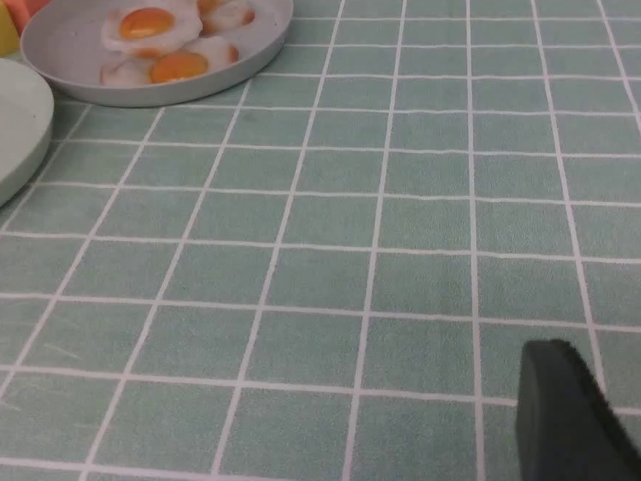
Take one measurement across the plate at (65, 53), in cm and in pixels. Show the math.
True size ≈ 18.2 cm
Edges: (21, 44), (289, 25)
Size in the image = sqrt((289 - 21)^2 + (44 - 25)^2) = 269 px
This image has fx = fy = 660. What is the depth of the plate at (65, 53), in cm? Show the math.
Depth = focal length * true size / size in the image = 660 * 18.2 / 269 = 44.7 cm
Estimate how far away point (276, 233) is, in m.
0.336
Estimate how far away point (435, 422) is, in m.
0.255
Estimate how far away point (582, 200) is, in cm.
34.4
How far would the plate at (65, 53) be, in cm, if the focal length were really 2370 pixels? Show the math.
Depth = focal length * true size / size in the image = 2370 * 18.2 / 269 = 160.3 cm
